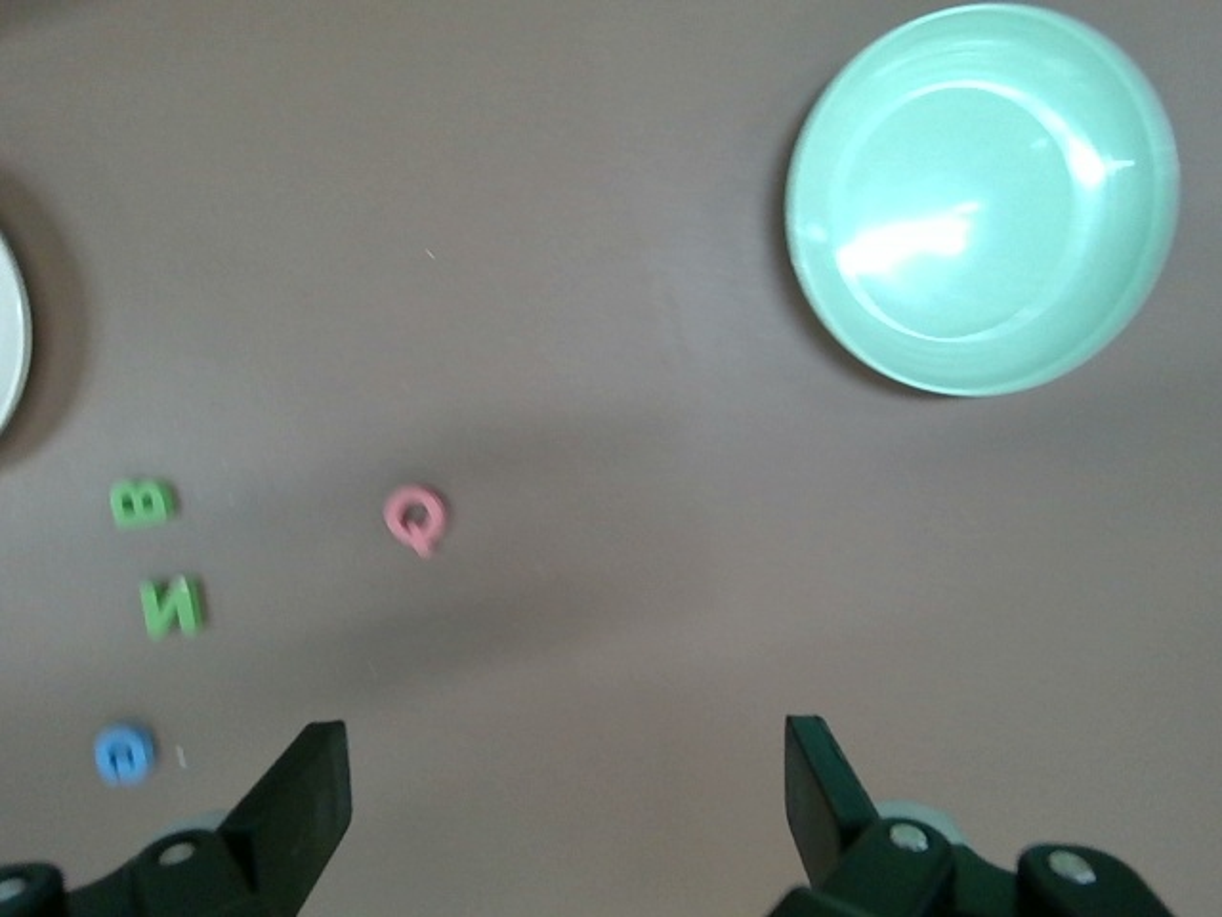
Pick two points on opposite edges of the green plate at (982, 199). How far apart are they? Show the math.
True span ≈ 20.1 cm
Opposite edges: (787, 199), (1177, 199)
Apparent span = 1177 - 787 = 390 px
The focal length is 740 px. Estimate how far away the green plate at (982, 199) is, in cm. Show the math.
Distance = focal length * true span / apparent span = 740 * 20.1 / 390 = 38.1 cm
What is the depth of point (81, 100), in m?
0.40
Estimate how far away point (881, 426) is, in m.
0.42
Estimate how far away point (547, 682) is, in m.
0.44
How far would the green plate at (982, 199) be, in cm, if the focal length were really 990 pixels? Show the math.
Distance = focal length * true span / apparent span = 990 * 20.1 / 390 = 51.0 cm
